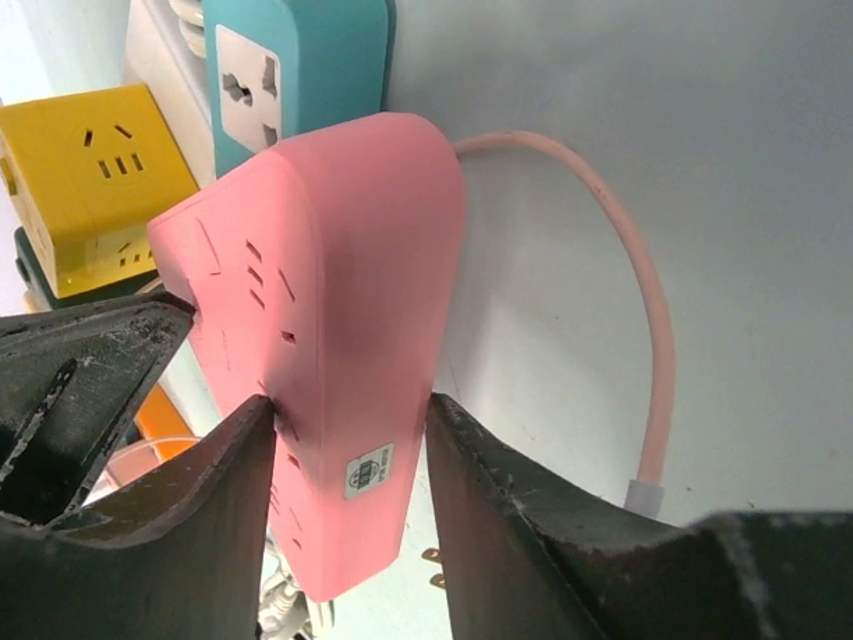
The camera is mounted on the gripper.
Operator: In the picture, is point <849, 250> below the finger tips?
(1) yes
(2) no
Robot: 2
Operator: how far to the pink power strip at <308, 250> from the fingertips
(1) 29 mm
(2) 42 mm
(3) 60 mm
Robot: 3
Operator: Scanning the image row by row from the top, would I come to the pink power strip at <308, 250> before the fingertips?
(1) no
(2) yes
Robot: 2
